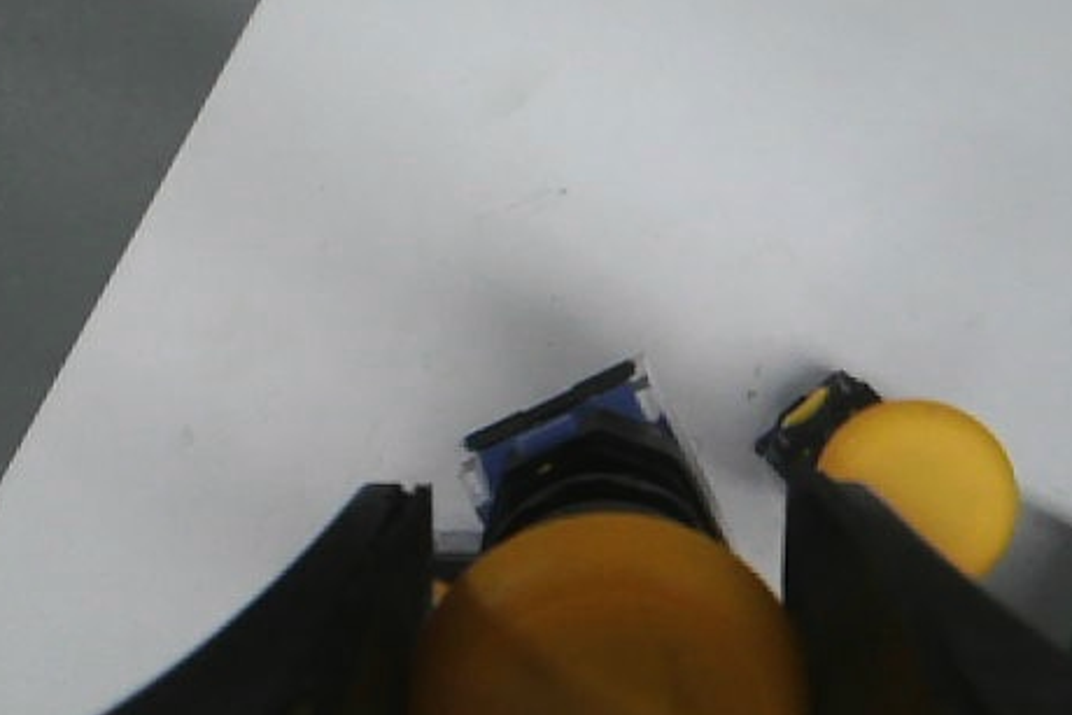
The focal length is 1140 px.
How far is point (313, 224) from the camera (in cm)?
28.9
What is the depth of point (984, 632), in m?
0.09
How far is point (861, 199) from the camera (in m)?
0.29
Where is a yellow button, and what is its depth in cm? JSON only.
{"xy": [611, 676], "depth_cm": 10.5}
